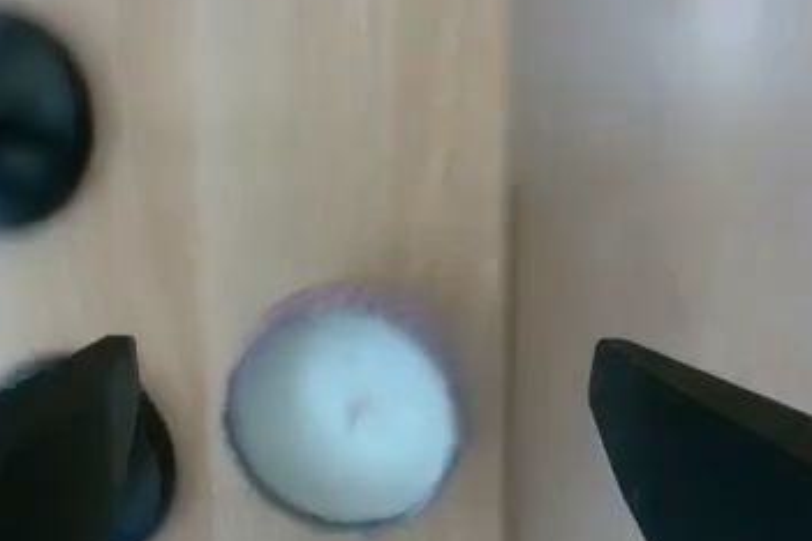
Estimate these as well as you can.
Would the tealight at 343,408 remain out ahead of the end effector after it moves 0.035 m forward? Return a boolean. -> True
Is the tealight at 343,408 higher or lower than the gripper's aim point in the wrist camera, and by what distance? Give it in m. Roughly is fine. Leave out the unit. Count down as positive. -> 0.05
